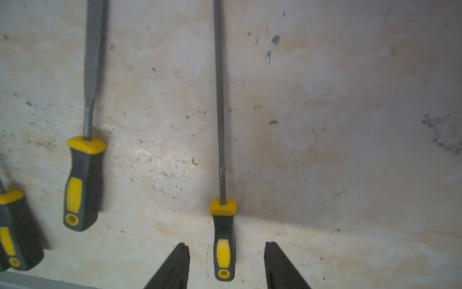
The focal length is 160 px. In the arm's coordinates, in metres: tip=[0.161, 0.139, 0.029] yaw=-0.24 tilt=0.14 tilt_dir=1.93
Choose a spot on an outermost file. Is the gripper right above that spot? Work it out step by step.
Outermost file: pixel (221, 139)
Going straight down, the gripper lands at: (230, 228)
Offset right in the picture ≈ -0.007 m
Offset up in the picture ≈ 0.053 m
Picture right, in the arm's axes = (cos(yaw), sin(yaw)) = (cos(-0.24), sin(-0.24)) = (0.971, -0.238)
Picture up, in the arm's axes = (-sin(yaw), cos(yaw)) = (0.238, 0.971)
Move = offset right × picture right + offset up × picture up = -0.007 × (0.971, -0.238) + 0.053 × (0.238, 0.971) = (0.006, 0.053) m
Target = tip + move = (0.161, 0.139) + (0.006, 0.053) = (0.167, 0.192) m
Distance to move = √(0.006² + 0.053²) = 0.053 m
Lined up (within 0.02 m)? 0.053 ≥ 0.02, so no
